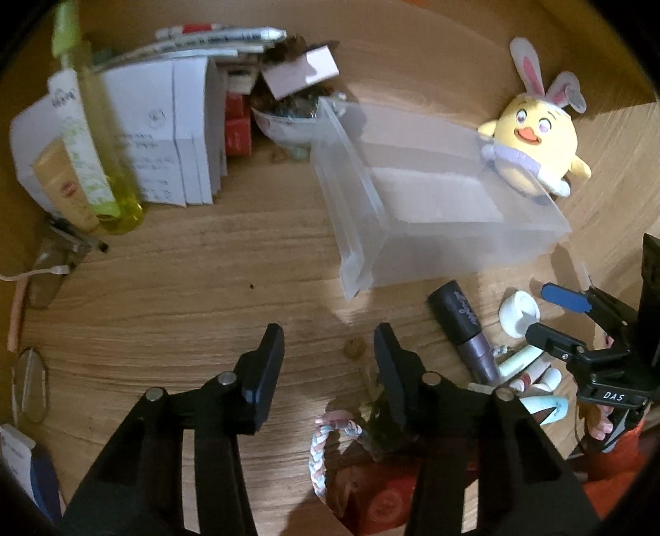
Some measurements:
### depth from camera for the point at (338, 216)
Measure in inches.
7.3

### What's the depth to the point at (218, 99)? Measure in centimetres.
15.6

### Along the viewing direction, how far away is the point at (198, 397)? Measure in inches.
2.5

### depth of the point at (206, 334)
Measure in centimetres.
14.8

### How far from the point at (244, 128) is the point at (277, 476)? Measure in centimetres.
27.7

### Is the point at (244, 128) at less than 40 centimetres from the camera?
Yes.

